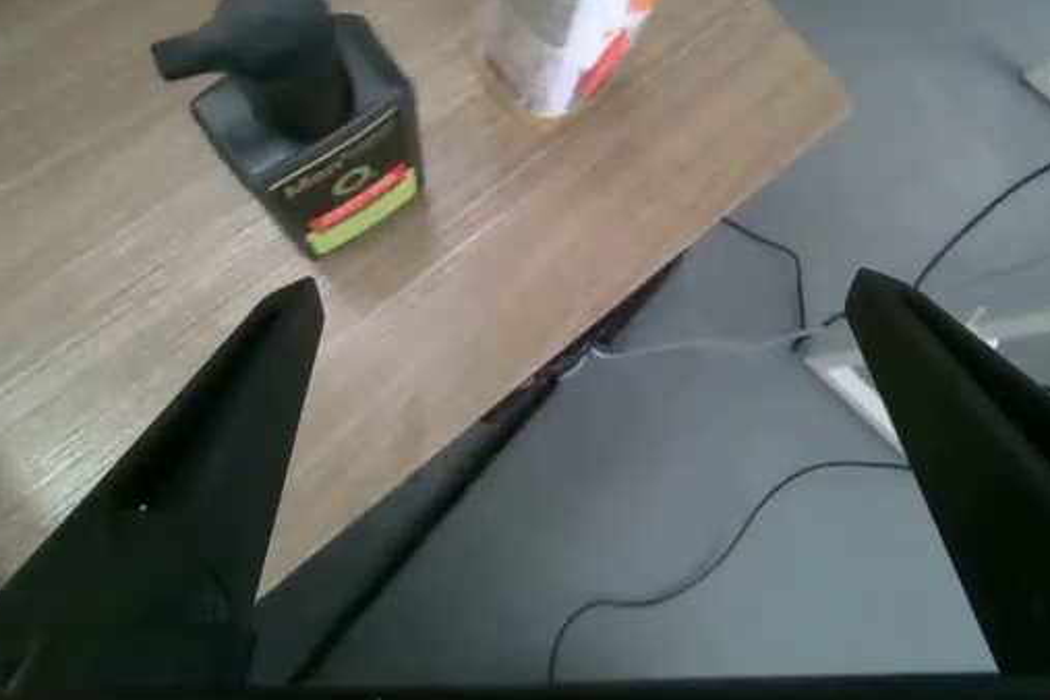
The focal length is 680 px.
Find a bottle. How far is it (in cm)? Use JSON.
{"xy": [307, 112], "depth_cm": 19.9}
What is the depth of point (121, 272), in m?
0.293
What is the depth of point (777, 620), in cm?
109.7
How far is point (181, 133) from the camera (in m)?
0.305
